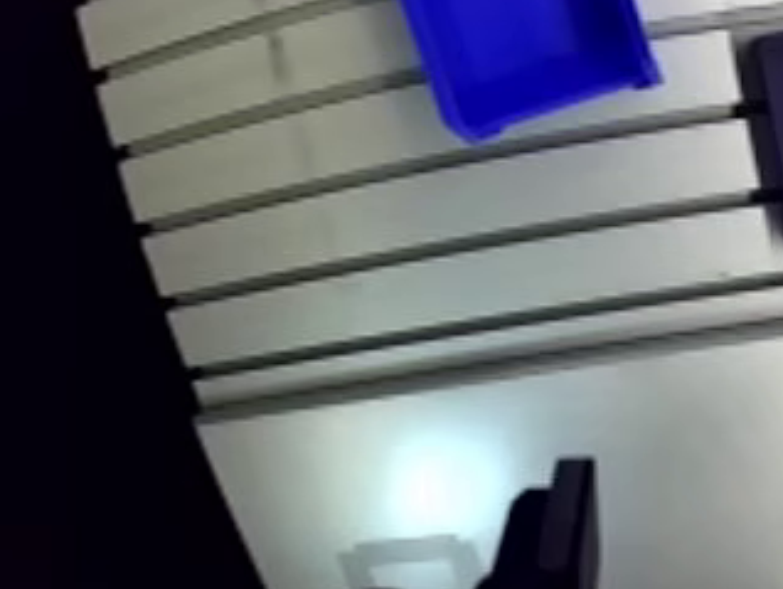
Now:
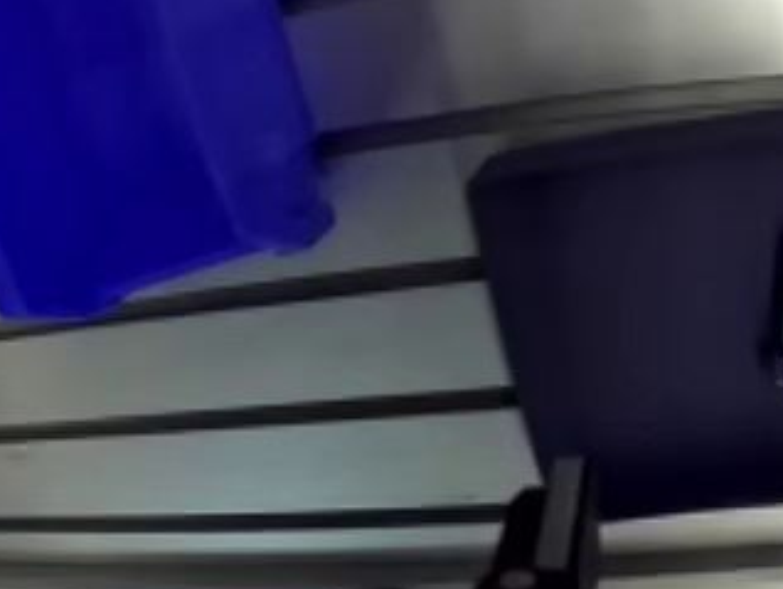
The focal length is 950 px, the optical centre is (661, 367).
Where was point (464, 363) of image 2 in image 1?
[730, 174]
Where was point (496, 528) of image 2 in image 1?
[742, 296]
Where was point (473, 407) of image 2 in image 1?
[736, 205]
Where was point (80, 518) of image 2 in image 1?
[391, 335]
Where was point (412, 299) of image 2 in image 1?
[697, 131]
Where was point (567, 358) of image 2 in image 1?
out of view
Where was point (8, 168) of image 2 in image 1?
[435, 33]
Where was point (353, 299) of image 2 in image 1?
[656, 133]
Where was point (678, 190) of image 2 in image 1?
out of view
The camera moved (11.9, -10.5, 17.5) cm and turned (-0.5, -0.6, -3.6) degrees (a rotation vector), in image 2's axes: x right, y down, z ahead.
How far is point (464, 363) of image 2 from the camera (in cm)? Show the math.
Same point in image 1: (730, 174)
Lens distortion: small
Corrected for the turn = (730, 174) rotated by (0.5, 0.6, 3.6) degrees = (752, 170)
Disparity in x = 752 - 464 = 288 px
Pixels from centre = 752 - 661 = 91 px
Depth = (focal length * move right - pixels from centre * move ahead) / disparity = (950 * 11.9 - 91 * 17.5) / 288 = (11305 - 1592.5) / 288 = 9712.5 / 288 = 33.7 cm
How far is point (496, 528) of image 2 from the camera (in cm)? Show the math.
Same point in image 1: (742, 296)
Lens distortion: small
Corrected for the turn = (742, 296) rotated by (0.5, 0.6, 3.6) degrees = (757, 293)
Disparity in x = 757 - 496 = 261 px
Pixels from centre = 757 - 661 = 96 px
Depth = (focal length * move right - pixels from centre * move ahead) / disparity = (950 * 11.9 - 96 * 17.5) / 261 = (11305 - 1680) / 261 = 9625 / 261 = 36.9 cm
